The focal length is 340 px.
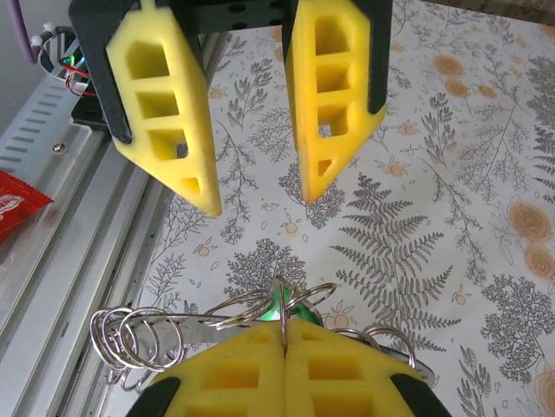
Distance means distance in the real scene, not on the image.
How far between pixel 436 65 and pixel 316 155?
391 millimetres

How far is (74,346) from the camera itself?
0.720ft

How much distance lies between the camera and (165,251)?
0.842 ft

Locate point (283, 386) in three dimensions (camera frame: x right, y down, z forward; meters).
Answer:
(0.001, 0.032, 0.061)

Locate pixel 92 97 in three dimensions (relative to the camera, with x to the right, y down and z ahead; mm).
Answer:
(-174, -102, 311)

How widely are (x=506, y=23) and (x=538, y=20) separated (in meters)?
0.146

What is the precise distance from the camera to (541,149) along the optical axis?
1.183ft

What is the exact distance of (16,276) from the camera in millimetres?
234

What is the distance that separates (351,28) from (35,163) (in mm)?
291

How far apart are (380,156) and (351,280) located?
13.1 centimetres

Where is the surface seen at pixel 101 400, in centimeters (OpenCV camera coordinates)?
(-10.9, 11.7, 20.4)

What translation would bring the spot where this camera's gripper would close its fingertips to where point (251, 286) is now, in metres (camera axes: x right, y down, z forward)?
(-0.022, 0.022, 0.157)

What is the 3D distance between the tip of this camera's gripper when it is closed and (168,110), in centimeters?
7.7

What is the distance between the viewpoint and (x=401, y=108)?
0.367 meters

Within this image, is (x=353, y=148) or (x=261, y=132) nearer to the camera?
(x=353, y=148)

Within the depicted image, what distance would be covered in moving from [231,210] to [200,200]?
0.171 meters

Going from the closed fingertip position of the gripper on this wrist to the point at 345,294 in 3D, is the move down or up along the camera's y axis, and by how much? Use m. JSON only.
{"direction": "down", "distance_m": 0.030}

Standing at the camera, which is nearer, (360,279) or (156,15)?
(156,15)

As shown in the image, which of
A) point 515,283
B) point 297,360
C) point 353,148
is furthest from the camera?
point 515,283

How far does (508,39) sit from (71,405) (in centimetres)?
62.4

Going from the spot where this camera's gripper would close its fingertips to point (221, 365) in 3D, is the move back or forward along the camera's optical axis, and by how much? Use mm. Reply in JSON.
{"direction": "back", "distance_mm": 23}

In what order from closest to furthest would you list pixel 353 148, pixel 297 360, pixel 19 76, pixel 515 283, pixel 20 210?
pixel 297 360 → pixel 353 148 → pixel 20 210 → pixel 515 283 → pixel 19 76

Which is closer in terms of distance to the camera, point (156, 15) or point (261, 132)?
point (156, 15)

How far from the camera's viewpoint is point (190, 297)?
24.1 centimetres

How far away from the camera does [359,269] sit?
0.875 feet

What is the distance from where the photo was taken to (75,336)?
0.222 meters

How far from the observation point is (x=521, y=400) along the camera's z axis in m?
0.232
